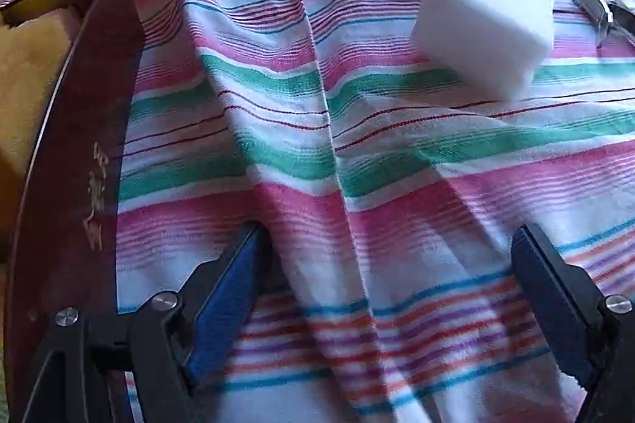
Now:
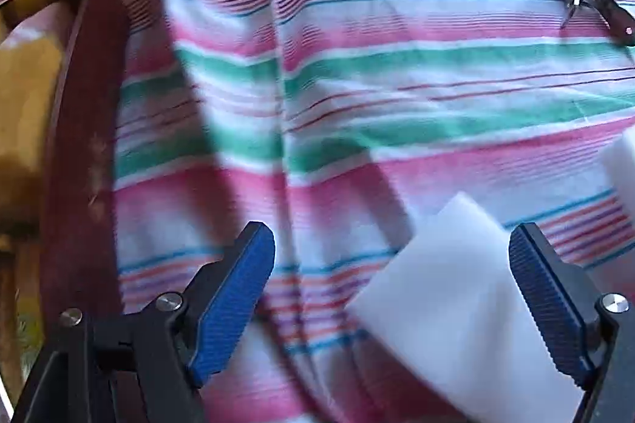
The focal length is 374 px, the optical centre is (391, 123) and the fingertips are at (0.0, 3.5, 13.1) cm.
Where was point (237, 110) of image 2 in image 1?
[275, 122]
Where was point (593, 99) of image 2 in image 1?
out of view
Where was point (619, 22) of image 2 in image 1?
out of view
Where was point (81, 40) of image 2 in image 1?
[87, 40]
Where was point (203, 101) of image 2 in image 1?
[234, 108]
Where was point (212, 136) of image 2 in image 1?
[247, 146]
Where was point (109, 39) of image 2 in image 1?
[120, 49]
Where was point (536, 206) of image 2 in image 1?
[616, 216]
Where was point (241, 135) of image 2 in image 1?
[281, 148]
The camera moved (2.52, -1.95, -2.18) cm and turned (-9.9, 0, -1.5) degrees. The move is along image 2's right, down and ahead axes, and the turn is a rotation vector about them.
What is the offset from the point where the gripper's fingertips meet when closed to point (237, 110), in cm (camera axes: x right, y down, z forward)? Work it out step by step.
Match in image 1: (275, 122)
Lens distortion: small
Corrected for the turn = (275, 122) rotated by (9.9, 0, 1.5) degrees = (274, 54)
Parallax in y = 54 - 110 = -56 px
Pixels from centre = 54 - 123 = -69 px
Depth = (focal length * move down - pixels from centre * move ahead) / parallax = (374 * (-1.95) - (-69) * (-2.18)) / (-56) = (-729.3 - 150.42) / (-56) = -879.72 / (-56) = 15.7 cm
Right of the camera: about -6.9 cm
Down from the camera: about -0.6 cm
From the fingertips = (right, down, depth) - fingertips = (-6.9, -0.6, 15.7) - (0.0, 3.5, 13.1) = (-6.9, -4.1, 2.6) cm
Would the fingertips close on that exact spot? no
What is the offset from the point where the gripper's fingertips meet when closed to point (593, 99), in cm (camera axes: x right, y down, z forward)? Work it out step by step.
Match in image 1: out of view, so can't triangulate
Depth: about 20.2 cm
Right of the camera: about 12.2 cm
Down from the camera: about -1.5 cm
From the fingertips = (right, down, depth) - fingertips = (12.2, -1.5, 20.2) - (0.0, 3.5, 13.1) = (12.2, -5.0, 7.1) cm
Would the fingertips close on that exact spot? no
